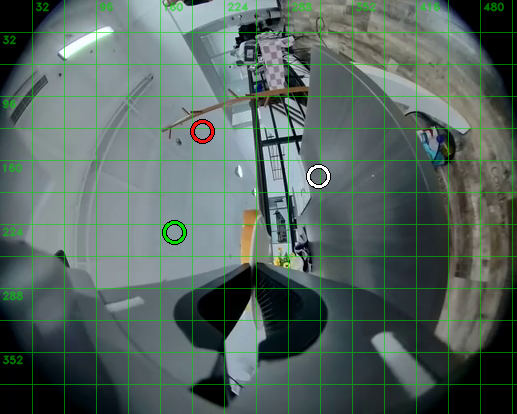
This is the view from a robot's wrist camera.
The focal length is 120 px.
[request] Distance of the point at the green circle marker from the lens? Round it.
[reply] 2.8 m.
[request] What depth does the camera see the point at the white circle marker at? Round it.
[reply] 0.3 m.
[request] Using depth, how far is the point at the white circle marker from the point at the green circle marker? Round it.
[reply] 3.5 m.
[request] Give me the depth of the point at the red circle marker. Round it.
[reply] 3.7 m.
